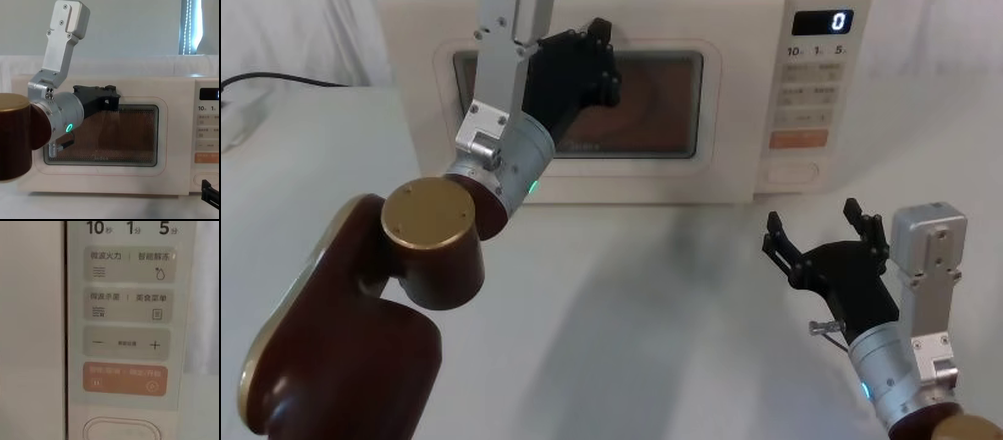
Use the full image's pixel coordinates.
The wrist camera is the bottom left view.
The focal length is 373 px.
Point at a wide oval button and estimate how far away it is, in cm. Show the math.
Pixel: (122, 435)
Edges: (83, 432), (160, 438)
Span in the image = √((160 − 83)² + (438 − 432)²) = 77 px
Actual span ≈ 5.7 cm
Distance = focal length × actual span ÷ span in the image = 373 × 5.7 ÷ 77 = 27.6 cm
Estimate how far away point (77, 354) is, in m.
0.263
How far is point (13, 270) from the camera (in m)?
0.252
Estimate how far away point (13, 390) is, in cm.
28.2
